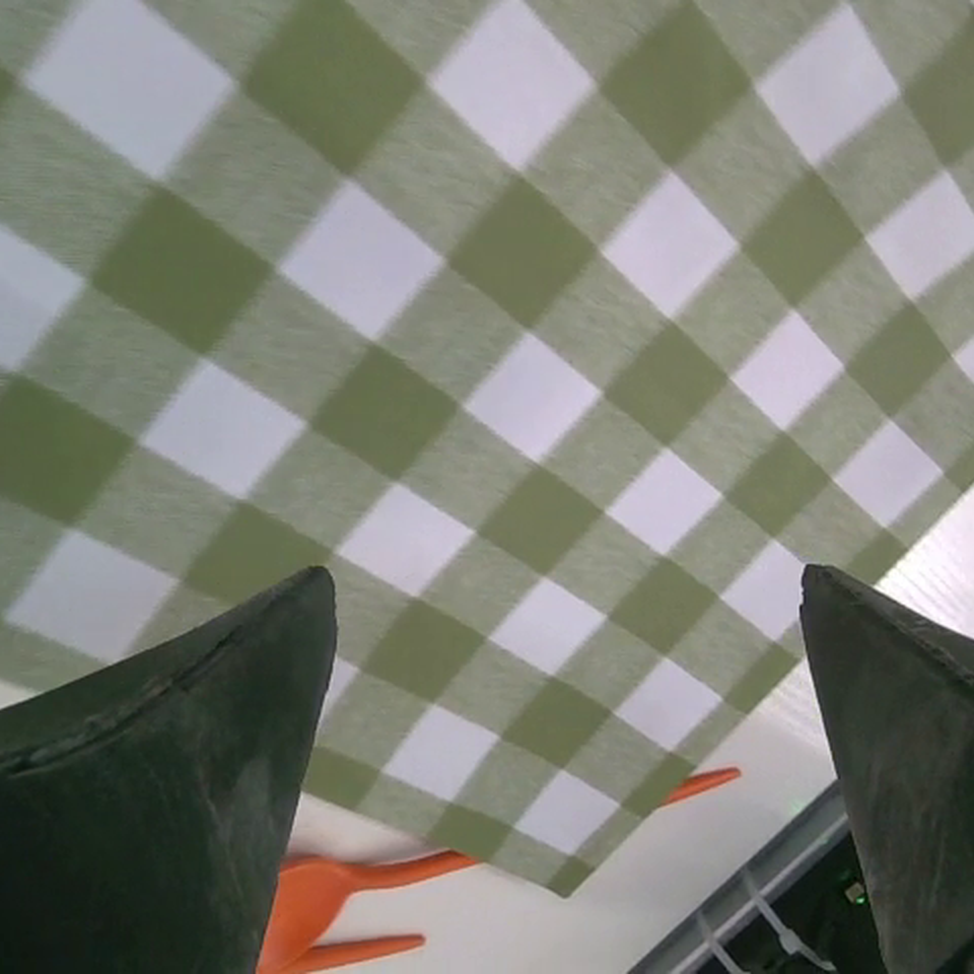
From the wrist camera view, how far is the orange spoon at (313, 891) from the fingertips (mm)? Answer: roughly 153 mm
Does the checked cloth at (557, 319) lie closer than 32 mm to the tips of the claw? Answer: no
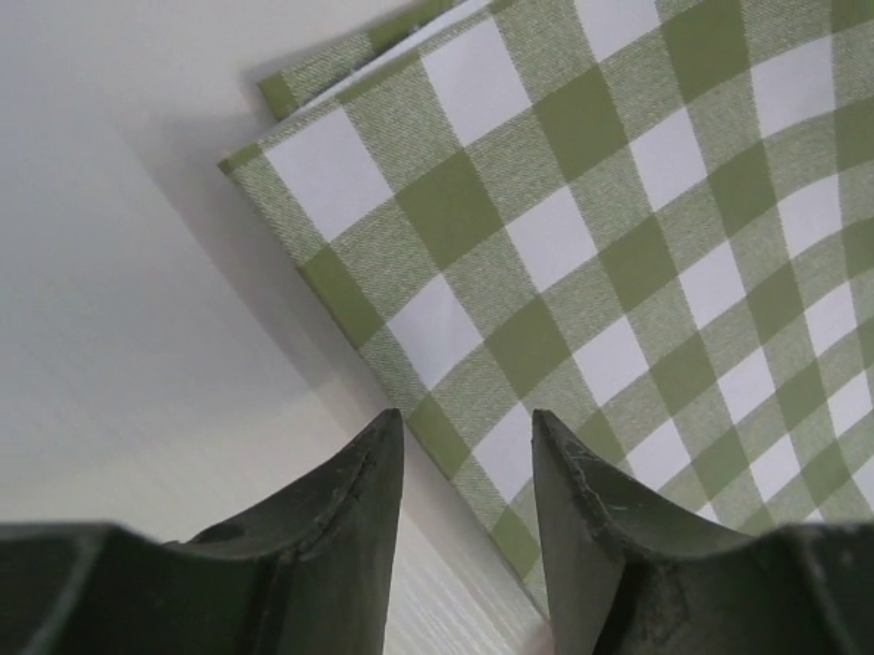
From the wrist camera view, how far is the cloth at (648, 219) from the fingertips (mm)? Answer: roughly 95 mm
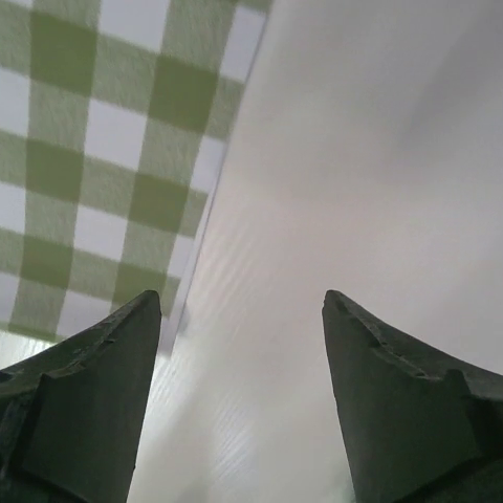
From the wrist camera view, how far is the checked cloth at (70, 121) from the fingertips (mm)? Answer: roughly 104 mm
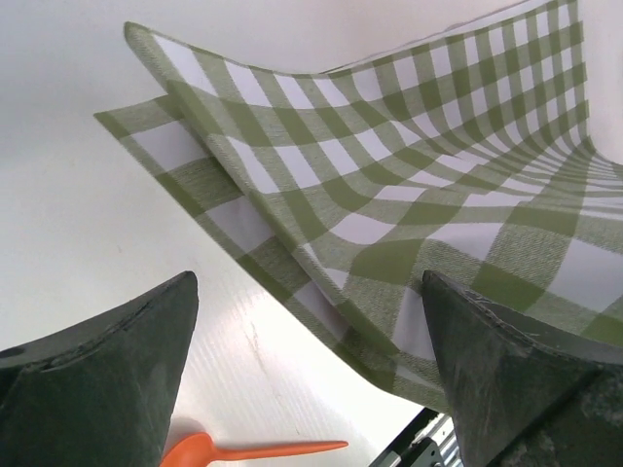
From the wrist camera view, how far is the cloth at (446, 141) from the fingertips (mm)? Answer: roughly 258 mm
